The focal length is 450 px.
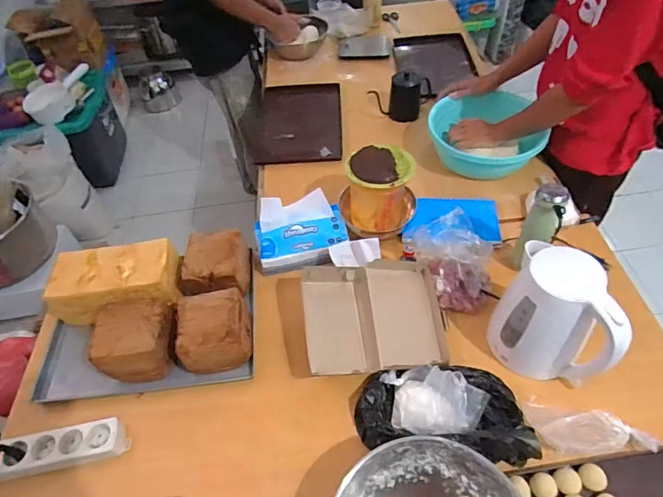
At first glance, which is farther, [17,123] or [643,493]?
[17,123]

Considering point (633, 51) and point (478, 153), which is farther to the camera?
point (478, 153)

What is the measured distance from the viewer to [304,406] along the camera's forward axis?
756 millimetres

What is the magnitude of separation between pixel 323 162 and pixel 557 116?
55.5 centimetres

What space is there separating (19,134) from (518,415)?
2.05m

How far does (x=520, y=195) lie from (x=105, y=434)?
36.87 inches

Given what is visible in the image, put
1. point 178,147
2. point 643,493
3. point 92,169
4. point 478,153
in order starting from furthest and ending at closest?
1. point 178,147
2. point 92,169
3. point 478,153
4. point 643,493

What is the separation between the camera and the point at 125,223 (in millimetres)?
1950

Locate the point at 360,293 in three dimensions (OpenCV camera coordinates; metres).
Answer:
(0.055, 0.086, 0.848)

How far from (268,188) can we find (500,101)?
610mm

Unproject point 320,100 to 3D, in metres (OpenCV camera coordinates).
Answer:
(-0.032, -0.424, 1.277)

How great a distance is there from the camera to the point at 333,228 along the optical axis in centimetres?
90.3

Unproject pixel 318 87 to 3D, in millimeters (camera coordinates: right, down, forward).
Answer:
(-39, -486, 1344)

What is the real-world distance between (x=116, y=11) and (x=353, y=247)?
2.13 meters

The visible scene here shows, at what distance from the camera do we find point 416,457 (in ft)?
2.12

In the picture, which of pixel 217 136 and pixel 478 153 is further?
pixel 217 136

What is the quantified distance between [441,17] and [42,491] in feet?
5.38

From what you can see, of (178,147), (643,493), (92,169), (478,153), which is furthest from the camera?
(178,147)

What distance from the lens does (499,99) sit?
1098 mm

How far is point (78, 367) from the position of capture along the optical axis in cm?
83.4

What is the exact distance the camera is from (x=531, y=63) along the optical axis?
3.359 feet

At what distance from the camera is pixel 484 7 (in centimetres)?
233.8

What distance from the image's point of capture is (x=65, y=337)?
2.825 feet
